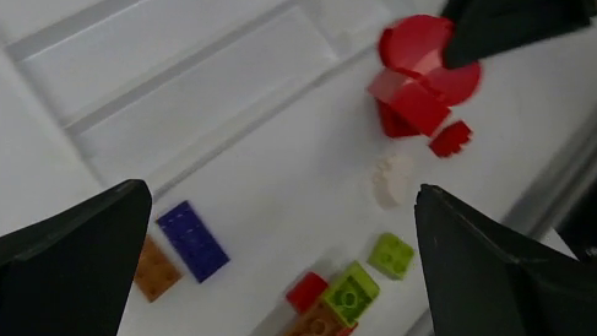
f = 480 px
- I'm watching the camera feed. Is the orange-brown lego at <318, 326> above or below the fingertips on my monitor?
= below
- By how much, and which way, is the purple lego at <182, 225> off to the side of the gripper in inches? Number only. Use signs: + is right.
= -3.5
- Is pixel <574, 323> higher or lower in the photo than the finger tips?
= lower
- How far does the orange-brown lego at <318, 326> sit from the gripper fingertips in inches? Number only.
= 10.9
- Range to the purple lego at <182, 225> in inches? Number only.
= 15.6
